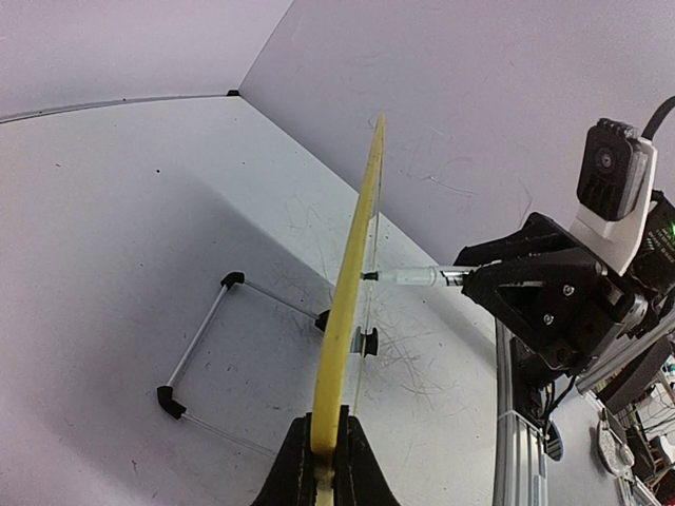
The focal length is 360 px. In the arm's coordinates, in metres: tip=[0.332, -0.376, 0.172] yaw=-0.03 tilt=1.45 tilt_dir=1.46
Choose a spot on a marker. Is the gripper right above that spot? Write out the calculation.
Marker: at (423, 276)
Spot straight below the gripper: below the picture
Offset right in the picture ≈ 0.041 m
Offset up in the picture ≈ 0.079 m
Picture right, in the arm's axes = (cos(yaw), sin(yaw)) = (cos(-0.03), sin(-0.03)) = (1.000, -0.030)
Picture up, in the arm's axes = (-sin(yaw), cos(yaw)) = (0.030, 1.000)
Move = offset right × picture right + offset up × picture up = 0.041 × (1.000, -0.030) + 0.079 × (0.030, 1.000) = (0.043, 0.078) m
New position = tip + move = (0.332, -0.376) + (0.043, 0.078) = (0.375, -0.298) m
Length of the move = √(0.043² + 0.078²) = 0.089 m
Lined up (within 0.02 m)? 0.089 ≥ 0.02, so no
